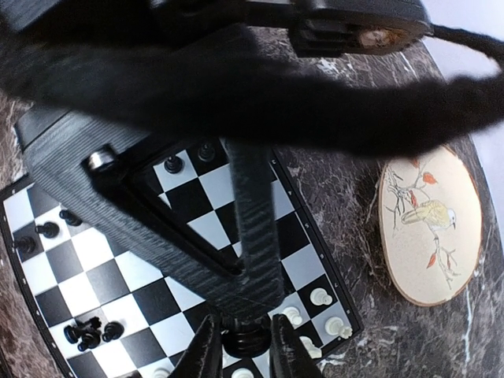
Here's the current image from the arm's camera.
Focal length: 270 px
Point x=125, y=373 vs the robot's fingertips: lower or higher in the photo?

lower

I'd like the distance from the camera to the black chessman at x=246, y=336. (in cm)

8 cm

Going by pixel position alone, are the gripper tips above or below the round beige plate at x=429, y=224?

below

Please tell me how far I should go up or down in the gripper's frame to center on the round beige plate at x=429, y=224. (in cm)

7 cm down

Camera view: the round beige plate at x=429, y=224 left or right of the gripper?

right

